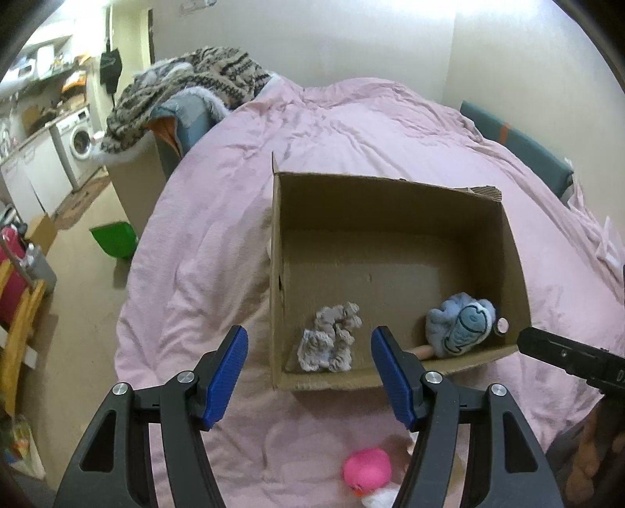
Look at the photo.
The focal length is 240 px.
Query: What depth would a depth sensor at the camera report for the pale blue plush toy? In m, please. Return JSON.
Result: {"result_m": 0.225}
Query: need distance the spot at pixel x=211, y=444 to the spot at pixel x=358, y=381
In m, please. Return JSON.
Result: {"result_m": 0.162}
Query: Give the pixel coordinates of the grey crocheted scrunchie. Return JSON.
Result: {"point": [331, 339]}
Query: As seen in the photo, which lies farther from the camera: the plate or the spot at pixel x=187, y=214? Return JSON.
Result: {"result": null}
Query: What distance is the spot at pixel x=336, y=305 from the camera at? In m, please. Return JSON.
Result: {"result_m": 0.276}
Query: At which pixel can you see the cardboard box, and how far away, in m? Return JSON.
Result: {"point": [390, 203], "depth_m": 0.253}
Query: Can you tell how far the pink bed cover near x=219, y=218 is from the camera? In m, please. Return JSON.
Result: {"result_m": 0.372}
